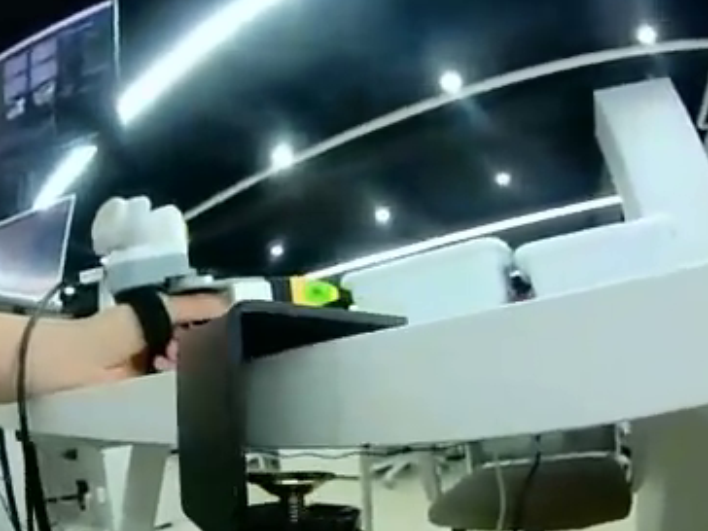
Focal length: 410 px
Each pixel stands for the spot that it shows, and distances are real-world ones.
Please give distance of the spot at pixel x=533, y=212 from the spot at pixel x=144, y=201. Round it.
Approx. 567 centimeters.

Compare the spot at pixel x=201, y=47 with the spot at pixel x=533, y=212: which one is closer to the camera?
The spot at pixel x=201, y=47.

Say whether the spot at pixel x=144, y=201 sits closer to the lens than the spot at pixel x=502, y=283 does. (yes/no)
Yes.

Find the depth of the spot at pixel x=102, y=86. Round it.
Approx. 68 centimeters.

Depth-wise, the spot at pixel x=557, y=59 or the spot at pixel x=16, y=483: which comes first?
The spot at pixel x=16, y=483.

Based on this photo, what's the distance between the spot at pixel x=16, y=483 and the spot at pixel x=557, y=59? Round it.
Approx. 437 centimeters.

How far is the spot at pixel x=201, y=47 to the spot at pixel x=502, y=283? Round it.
Approx. 207 centimeters.

